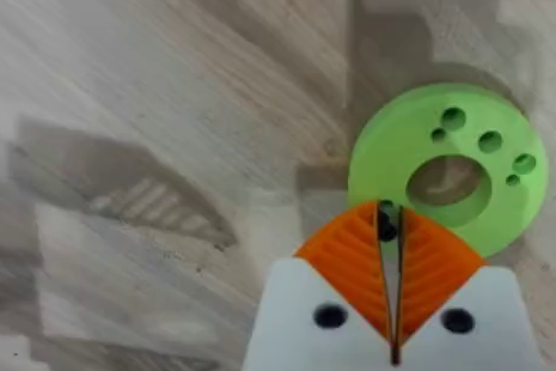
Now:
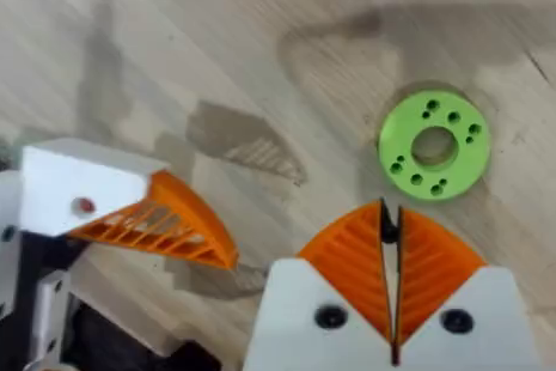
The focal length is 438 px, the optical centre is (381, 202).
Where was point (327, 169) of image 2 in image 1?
[267, 225]
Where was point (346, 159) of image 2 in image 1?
[298, 211]
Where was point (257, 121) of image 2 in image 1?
[134, 153]
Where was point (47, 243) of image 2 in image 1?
out of view
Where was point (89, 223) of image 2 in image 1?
out of view
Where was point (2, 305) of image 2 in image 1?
out of view
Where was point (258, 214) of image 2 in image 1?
[163, 289]
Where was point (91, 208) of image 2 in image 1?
out of view
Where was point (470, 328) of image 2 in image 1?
on the gripper
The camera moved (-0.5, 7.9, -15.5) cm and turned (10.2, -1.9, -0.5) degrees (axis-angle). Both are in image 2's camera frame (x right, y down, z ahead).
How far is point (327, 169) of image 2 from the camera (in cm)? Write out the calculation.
In image 1: (267, 225)
Lens distortion: small
With the camera's turn undone = (267, 225) rotated by (-10.2, 1.9, 0.5) degrees = (279, 303)
Disparity in y = 303 - 169 = 134 px
Pixels from centre = 303 - 202 = 101 px
Depth = (focal length * move down - pixels from centre * move ahead) / disparity = (438 * 7.9 - 101 * (-15.5)) / 134 = (3460.2 - (-1565.5)) / 134 = 5025.7 / 134 = 37.5 cm
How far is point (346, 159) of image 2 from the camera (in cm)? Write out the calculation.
In image 1: (298, 211)
Lens distortion: small
With the camera's turn undone = (298, 211) rotated by (-10.2, 1.9, 0.5) degrees = (311, 289)
Disparity in y = 289 - 159 = 130 px
Pixels from centre = 289 - 202 = 87 px
Depth = (focal length * move down - pixels from centre * move ahead) / disparity = (438 * 7.9 - 87 * (-15.5)) / 130 = (3460.2 - (-1348.5)) / 130 = 4808.7 / 130 = 37.0 cm
